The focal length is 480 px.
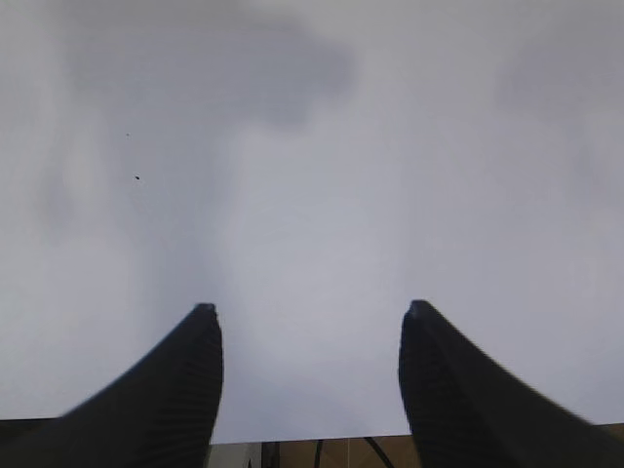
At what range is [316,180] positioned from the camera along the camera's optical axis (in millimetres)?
305

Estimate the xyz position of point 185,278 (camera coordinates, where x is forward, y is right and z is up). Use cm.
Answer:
(31.0, -8.3, -4.0)

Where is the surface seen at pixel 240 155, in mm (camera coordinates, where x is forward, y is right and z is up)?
(300, -46, 38)

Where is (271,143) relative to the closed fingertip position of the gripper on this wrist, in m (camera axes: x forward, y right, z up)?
(0.179, -0.025, 0.071)

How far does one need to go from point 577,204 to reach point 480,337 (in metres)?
0.109

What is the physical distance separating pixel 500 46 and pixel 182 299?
0.841 ft

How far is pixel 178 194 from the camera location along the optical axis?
301mm

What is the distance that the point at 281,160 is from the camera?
30.1cm

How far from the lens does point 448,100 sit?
0.301 m

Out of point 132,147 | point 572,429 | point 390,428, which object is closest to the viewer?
point 572,429

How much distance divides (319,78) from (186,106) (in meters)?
0.083

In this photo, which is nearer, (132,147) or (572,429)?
(572,429)

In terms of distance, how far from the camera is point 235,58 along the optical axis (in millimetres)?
291

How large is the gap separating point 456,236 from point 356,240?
0.217 ft

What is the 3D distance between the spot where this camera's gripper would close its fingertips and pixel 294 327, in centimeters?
20.3

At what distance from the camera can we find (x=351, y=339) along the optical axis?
12.66 inches

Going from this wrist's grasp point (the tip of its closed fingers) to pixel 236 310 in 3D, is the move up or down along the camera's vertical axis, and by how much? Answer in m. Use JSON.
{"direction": "down", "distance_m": 0.037}

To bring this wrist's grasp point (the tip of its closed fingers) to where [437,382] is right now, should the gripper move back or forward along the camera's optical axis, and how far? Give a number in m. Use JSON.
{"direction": "back", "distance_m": 0.030}

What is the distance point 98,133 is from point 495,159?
248 mm

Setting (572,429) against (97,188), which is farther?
(97,188)

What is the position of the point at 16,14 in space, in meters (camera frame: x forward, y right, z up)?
(0.281, -0.174, 0.118)

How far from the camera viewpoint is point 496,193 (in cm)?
31.2

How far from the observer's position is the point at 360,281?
0.316 m

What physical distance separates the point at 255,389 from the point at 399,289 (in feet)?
0.386

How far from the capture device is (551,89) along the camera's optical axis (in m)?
0.303

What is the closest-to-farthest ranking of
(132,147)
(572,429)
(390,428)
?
1. (572,429)
2. (132,147)
3. (390,428)
